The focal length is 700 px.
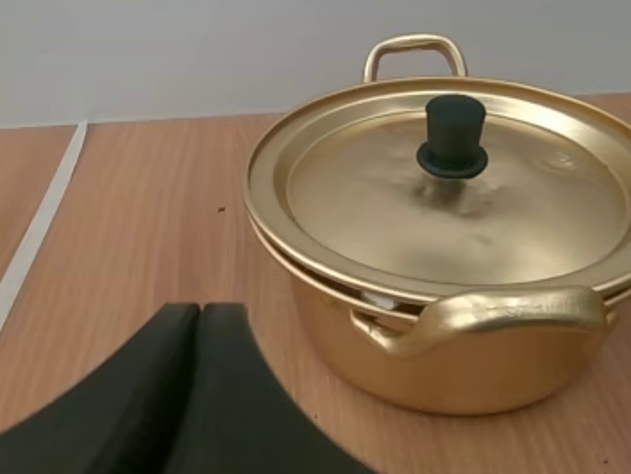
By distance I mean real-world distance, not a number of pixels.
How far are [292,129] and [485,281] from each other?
125mm

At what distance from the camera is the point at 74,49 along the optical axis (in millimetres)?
451

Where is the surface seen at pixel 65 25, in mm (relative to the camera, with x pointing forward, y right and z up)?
(441, -167, 140)

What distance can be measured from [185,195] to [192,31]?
4.68 inches

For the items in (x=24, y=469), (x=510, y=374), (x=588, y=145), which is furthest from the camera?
(x=588, y=145)

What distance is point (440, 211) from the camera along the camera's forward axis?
0.848 feet

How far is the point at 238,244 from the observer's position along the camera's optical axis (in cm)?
37.1

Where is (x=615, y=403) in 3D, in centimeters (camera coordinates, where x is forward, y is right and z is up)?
(28.1, 11.5, -6.3)

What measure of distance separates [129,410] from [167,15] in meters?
0.403

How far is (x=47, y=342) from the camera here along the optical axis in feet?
1.045

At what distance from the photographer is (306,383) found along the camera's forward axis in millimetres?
295

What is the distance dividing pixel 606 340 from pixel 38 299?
26.3 cm

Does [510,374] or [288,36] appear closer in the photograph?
[510,374]

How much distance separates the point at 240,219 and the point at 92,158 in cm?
12.8

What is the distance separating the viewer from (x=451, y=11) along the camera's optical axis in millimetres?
448

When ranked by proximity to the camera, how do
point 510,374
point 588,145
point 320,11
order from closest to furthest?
1. point 510,374
2. point 588,145
3. point 320,11

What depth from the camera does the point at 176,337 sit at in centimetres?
10.7

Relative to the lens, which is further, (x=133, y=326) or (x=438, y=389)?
(x=133, y=326)

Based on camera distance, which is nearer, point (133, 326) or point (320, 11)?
point (133, 326)

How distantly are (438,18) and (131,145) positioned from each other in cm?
22.2

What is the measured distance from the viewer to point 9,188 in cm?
42.3

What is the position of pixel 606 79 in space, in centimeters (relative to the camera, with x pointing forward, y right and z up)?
(48.2, 20.2, 11.0)

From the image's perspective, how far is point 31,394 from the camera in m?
0.295
